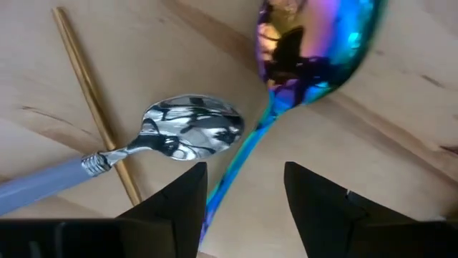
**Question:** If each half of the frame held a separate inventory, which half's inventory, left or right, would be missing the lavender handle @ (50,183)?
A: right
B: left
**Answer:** A

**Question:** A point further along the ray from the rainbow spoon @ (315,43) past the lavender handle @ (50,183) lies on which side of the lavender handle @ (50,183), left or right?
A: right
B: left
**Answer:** B

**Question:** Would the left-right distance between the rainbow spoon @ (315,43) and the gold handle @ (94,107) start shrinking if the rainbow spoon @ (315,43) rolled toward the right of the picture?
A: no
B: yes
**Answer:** A

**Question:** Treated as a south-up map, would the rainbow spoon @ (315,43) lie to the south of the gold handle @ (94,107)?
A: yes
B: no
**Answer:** A

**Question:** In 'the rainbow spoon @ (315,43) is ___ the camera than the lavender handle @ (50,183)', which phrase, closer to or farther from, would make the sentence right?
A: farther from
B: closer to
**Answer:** B

